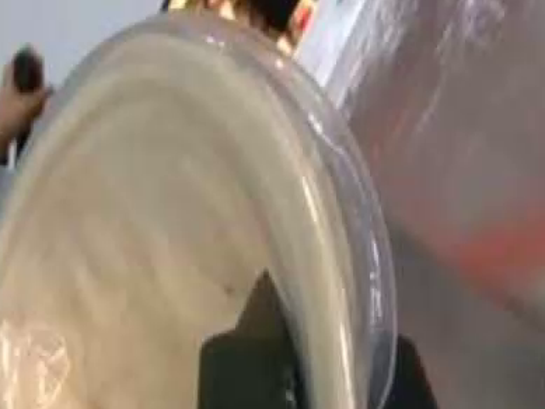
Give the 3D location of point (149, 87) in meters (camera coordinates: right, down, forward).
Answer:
(-0.029, -0.020, 0.163)

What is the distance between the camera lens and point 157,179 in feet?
0.565

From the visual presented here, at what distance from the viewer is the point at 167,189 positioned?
0.560 ft

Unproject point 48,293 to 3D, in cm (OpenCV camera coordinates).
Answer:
(-6.6, 2.0, 19.8)

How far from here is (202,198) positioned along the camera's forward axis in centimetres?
16.3

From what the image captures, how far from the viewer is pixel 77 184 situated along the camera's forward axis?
188 mm

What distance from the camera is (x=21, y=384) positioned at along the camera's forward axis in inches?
7.76

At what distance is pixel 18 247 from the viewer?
0.200m

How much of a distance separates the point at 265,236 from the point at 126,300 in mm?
61

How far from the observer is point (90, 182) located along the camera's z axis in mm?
186

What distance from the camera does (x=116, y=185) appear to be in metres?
0.181

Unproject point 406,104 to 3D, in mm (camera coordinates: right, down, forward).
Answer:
(75, -41, 394)

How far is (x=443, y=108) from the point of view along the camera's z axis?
0.398m

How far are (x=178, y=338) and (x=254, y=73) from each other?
6.1 centimetres

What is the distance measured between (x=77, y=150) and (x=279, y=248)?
7.7 cm

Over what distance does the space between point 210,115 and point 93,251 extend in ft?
0.199
